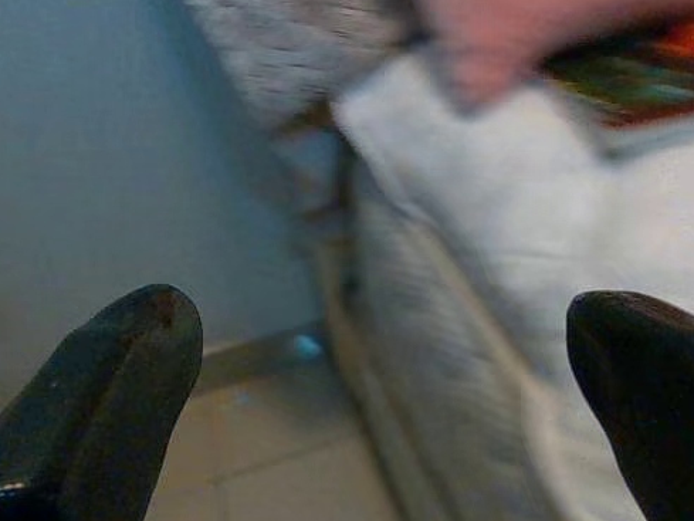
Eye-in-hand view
The surface at (504, 413) or the surface at (642, 318): which one is farther away from the camera? Answer in a sentence.
I think the surface at (504, 413).
Estimate the true distance between the surface at (351, 469) and the surface at (672, 500). Use cm. Answer in a sentence.
That's roughly 84.9 centimeters.
Quick one: depth of the surface at (527, 16), in cm? Tell me briefly.
Roughly 42.8 centimeters from the viewpoint.
Say the depth of the surface at (351, 469). Use cm. Tell me briefly.
Roughly 87.6 centimeters.
Find the depth of the surface at (454, 175). Use cm. Answer in a sentence.
That's 44.0 centimeters.
